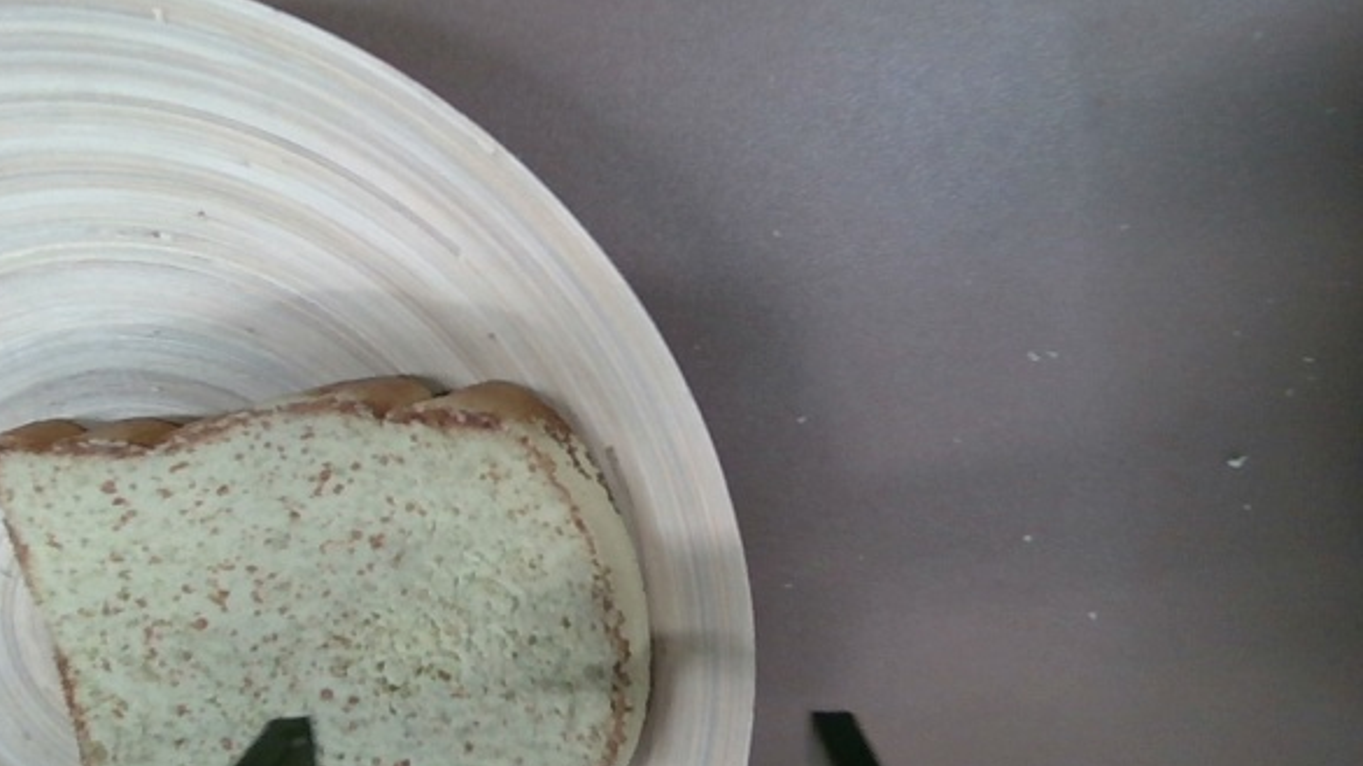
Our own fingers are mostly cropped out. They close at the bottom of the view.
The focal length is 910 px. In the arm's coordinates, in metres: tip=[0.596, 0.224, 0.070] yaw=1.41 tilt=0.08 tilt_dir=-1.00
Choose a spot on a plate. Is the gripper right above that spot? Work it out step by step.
Plate: at (159, 196)
Spot straight below the gripper: (579, 664)
Error right in the picture ≈ -0.093 m
Error up in the picture ≈ 0.100 m
Picture right, in the arm's axes = (cos(yaw), sin(yaw)) = (cos(1.41), sin(1.41)) = (0.160, 0.987)
Picture up, in the arm's axes = (-sin(yaw), cos(yaw)) = (-0.987, 0.160)
Move = error right · picture right + error up · picture up = -0.093 · (0.160, 0.987) + 0.100 · (-0.987, 0.160) = (-0.114, -0.076) m
Target = tip + move = (0.596, 0.224) + (-0.114, -0.076) = (0.482, 0.148) m
Distance to move = √((-0.114)² + (-0.076)²) = 0.137 m
Lined up (within 0.02 m)? 0.137 ≥ 0.02, so no
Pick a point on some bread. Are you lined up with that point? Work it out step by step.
Bread: at (392, 562)
Spot straight below the gripper: (579, 664)
Error right in the picture ≈ -0.040 m
Error up in the picture ≈ 0.021 m
Picture right, in the arm's axes = (cos(yaw), sin(yaw)) = (cos(1.41), sin(1.41)) = (0.160, 0.987)
Picture up, in the arm's axes = (-sin(yaw), cos(yaw)) = (-0.987, 0.160)
Move = error right · picture right + error up · picture up = -0.040 · (0.160, 0.987) + 0.021 · (-0.987, 0.160) = (-0.027, -0.036) m
Target = tip + move = (0.596, 0.224) + (-0.027, -0.036) = (0.569, 0.188) m
Distance to move = √((-0.027)² + (-0.036)²) = 0.045 m
Lined up (within 0.02 m)? 0.045 ≥ 0.02, so no
